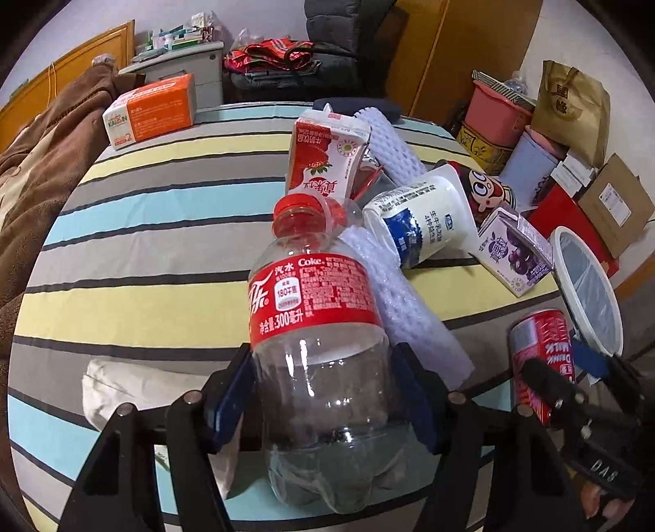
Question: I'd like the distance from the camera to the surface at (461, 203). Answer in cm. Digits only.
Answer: 14.5

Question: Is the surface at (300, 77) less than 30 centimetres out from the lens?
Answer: no

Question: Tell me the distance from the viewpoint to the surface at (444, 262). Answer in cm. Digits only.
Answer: 18.8

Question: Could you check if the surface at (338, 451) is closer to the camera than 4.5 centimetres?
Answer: no

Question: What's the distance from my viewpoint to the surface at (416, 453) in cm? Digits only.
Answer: 11.0

